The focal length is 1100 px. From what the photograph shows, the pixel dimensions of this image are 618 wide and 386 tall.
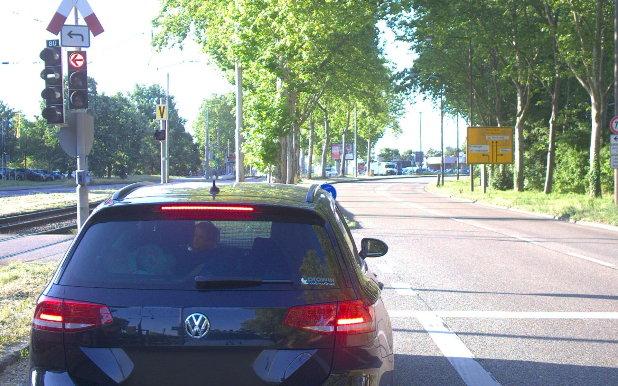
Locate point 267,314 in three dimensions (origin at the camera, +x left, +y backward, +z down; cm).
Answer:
(17, -477, 54)

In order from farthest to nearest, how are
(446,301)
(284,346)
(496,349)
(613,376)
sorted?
(446,301)
(496,349)
(613,376)
(284,346)

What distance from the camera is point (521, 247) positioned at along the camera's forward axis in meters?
23.1

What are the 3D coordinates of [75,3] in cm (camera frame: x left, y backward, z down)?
(323, -1541, -258)

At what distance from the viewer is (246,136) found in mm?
42809

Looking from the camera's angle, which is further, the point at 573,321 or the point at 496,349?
the point at 573,321

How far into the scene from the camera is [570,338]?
10271 mm

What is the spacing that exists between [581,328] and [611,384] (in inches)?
117

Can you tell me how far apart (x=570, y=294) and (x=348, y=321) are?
9846 millimetres

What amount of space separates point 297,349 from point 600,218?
31.8 m

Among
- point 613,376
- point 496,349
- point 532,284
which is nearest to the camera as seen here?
point 613,376

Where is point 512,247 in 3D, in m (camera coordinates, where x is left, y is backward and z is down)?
(-4.31, -23.12, 1.21)

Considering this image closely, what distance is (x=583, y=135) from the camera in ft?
246

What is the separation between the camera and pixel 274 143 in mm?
40681

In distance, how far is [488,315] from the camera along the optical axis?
38.7ft

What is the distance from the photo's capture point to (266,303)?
480cm

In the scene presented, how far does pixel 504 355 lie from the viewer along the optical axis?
930 centimetres

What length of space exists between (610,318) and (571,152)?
6558cm

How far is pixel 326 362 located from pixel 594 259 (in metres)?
16.3

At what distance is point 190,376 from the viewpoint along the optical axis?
4781mm

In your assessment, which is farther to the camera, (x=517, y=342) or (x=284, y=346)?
(x=517, y=342)

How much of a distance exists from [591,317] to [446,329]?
2.03 meters

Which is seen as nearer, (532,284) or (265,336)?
(265,336)
